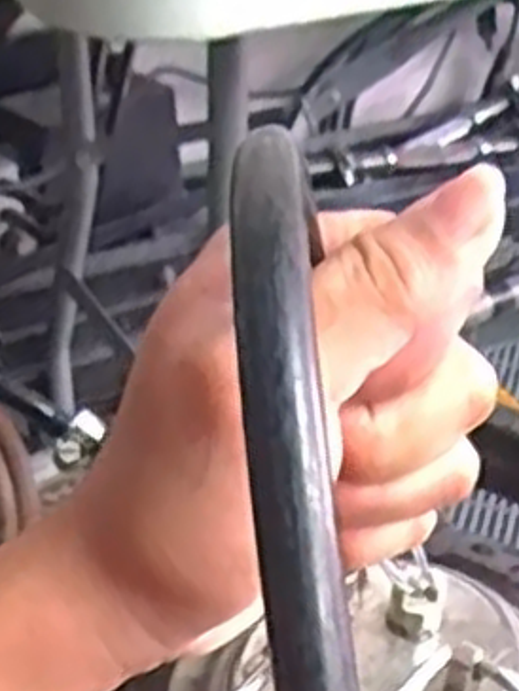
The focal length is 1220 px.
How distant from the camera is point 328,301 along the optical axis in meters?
0.244

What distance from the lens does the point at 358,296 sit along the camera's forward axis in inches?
9.71

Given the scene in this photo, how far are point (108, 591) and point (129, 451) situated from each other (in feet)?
0.100

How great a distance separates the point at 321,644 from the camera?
15.0 centimetres

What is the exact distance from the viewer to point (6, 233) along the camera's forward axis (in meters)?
1.325

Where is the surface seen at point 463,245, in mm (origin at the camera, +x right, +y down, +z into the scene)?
(42, -21, 249)

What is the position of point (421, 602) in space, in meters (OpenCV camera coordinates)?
(0.048, 0.077, 0.358)

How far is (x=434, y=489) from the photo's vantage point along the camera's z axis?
0.282 m

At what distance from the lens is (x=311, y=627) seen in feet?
0.492

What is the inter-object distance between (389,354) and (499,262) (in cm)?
140.1

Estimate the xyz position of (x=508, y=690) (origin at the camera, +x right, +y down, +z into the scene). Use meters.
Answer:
(0.071, 0.099, 0.339)

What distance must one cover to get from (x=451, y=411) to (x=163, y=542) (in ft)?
0.231

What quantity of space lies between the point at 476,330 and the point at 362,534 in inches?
50.87

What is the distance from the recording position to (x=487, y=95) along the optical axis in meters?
1.777

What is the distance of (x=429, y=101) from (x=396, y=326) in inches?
61.43

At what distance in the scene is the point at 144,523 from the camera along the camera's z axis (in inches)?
9.88

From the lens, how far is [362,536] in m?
0.285
